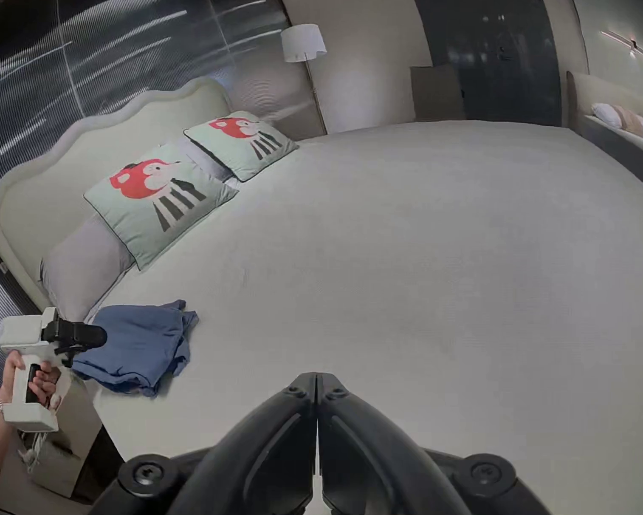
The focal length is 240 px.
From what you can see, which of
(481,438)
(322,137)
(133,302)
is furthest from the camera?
(322,137)

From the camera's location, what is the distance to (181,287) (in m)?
0.430

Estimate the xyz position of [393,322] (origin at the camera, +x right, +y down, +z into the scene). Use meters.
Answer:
(0.077, 0.069, 0.244)

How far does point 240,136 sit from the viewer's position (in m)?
0.956

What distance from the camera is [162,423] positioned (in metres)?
0.207

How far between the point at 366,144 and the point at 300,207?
1.631ft

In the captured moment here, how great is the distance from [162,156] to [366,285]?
83.3 centimetres

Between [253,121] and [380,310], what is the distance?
1.145 meters

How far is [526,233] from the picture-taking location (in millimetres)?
273

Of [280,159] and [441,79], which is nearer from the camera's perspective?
[280,159]

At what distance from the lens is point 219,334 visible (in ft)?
0.996

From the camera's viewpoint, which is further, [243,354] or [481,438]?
[243,354]

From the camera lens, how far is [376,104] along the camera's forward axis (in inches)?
88.36

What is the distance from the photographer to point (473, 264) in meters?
0.267

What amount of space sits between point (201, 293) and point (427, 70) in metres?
2.001

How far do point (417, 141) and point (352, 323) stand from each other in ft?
2.410

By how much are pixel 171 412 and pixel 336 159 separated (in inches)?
31.38

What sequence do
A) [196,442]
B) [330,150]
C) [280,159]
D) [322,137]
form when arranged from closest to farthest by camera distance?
1. [196,442]
2. [330,150]
3. [280,159]
4. [322,137]

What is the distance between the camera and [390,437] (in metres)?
0.059

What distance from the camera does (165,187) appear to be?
640 mm

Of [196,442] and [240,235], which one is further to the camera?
[240,235]

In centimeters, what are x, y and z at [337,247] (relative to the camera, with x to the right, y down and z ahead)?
(2.4, -1.6, 37.9)

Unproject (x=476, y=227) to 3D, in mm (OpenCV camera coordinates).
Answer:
(234, -47, 317)
